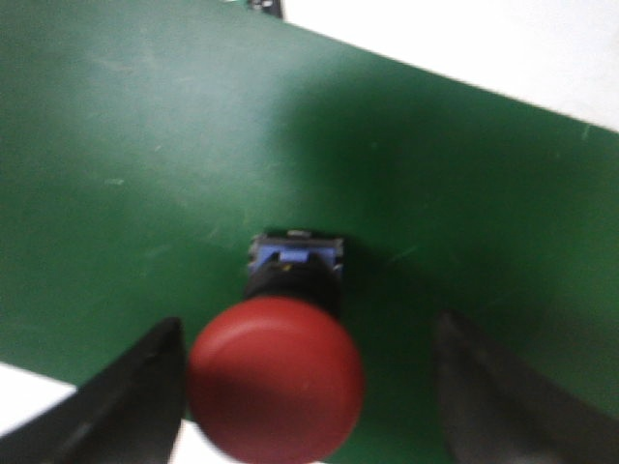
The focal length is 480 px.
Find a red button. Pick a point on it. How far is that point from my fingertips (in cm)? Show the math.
Where the fingertips would meet: pixel (318, 351), depth ~ 11.7 cm
Red button: pixel (276, 372), depth ~ 9.3 cm
Forward = object depth - fingertip depth = 9.3 - 11.7 = -2.4 cm
Right of the fingertips ~ -0.9 cm
Down from the fingertips ~ -0.2 cm
Straight-line distance = sqrt(forward**2 + right**2 + down**2) = sqrt((-2.4)**2 + (-0.9)**2 + (-0.2)**2) = 2.6 cm
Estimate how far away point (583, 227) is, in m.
0.164
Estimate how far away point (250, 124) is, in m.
0.161
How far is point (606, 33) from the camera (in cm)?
21.6
